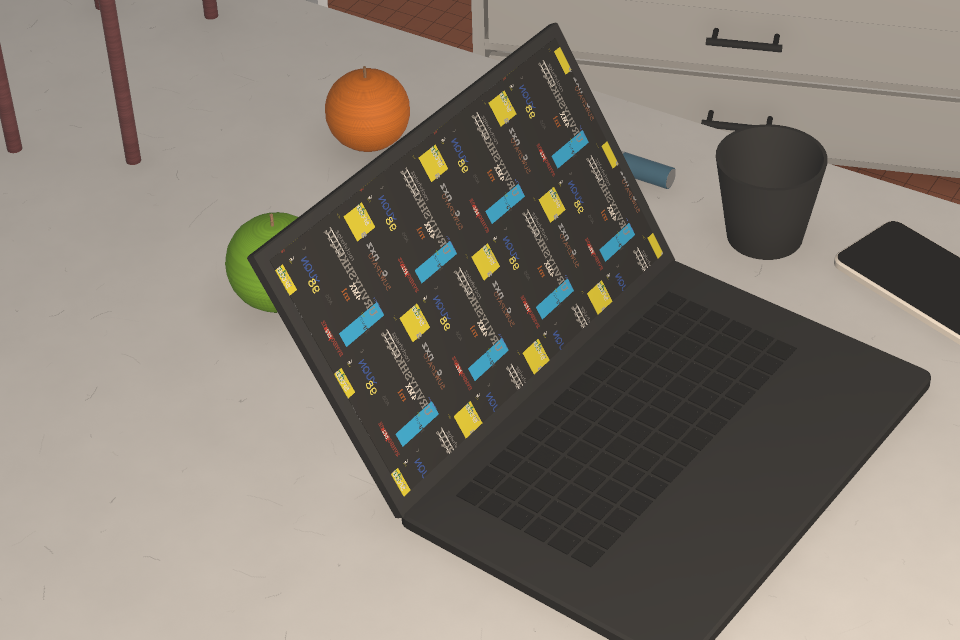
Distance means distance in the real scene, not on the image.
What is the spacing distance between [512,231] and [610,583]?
27.9 centimetres

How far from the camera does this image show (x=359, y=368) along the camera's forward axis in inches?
53.46

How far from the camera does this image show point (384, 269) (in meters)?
1.380

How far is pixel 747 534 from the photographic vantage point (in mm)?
1351

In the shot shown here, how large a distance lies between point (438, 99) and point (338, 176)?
0.135m

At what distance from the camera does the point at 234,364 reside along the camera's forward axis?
1508 mm

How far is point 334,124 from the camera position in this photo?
167.5cm

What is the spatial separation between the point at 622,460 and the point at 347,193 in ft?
0.865

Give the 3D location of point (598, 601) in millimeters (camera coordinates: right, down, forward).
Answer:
(76, 181, 1310)

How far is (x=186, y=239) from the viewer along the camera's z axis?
1622 millimetres

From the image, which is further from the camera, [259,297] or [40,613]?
[259,297]

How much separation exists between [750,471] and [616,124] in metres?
0.432

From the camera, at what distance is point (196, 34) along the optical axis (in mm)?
1847

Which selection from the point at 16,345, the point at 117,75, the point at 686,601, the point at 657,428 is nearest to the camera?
the point at 686,601

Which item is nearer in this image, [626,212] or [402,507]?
[402,507]

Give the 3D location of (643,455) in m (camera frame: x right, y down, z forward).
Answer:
(0.113, 0.093, 1.408)

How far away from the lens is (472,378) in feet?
4.668

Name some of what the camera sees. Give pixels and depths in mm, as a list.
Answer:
- cup (769,210): 1542 mm
